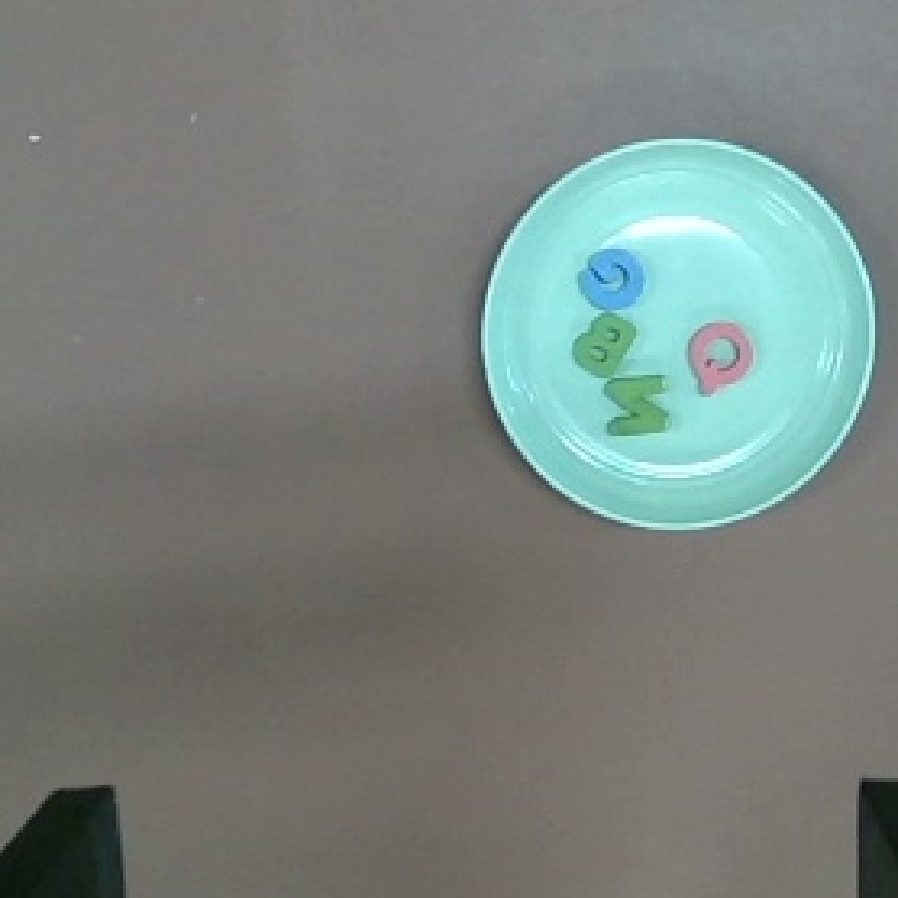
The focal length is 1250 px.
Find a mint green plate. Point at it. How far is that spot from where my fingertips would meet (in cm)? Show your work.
Where the fingertips would meet: at (490, 806), depth ~ 16.4 cm
Mint green plate: at (676, 321), depth ~ 64.7 cm
Forward = object depth - fingertip depth = 64.7 - 16.4 = 48.3 cm
Right of the fingertips ~ 6.4 cm
Down from the fingertips ~ -7.5 cm
Distance = sqrt(forward**2 + right**2 + down**2) = sqrt(48.3**2 + 6.4**2 + (-7.5)**2) = 49.3 cm
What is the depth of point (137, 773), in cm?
68.0
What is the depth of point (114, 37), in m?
0.629
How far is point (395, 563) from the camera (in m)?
0.666
